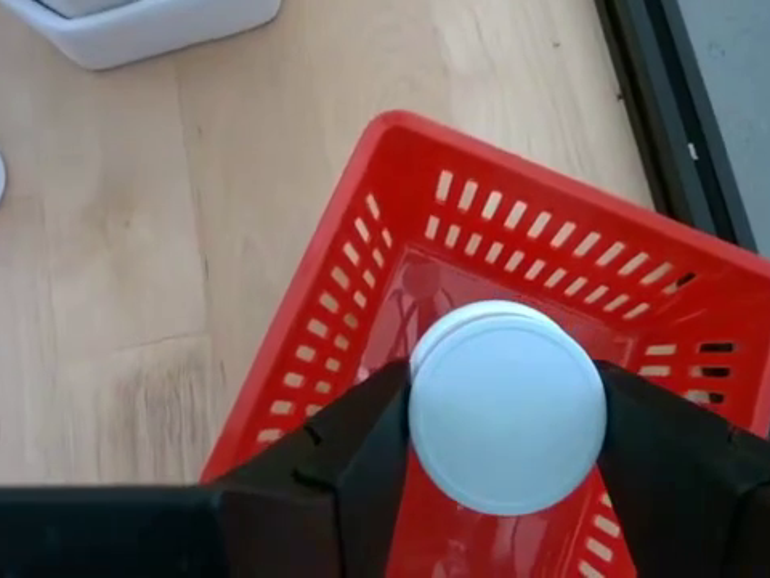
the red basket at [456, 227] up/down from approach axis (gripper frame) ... Up 0.018 m.
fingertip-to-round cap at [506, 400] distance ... 0.022 m.
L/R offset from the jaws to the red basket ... Left 0.008 m.
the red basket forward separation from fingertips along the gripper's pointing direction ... 0.062 m.
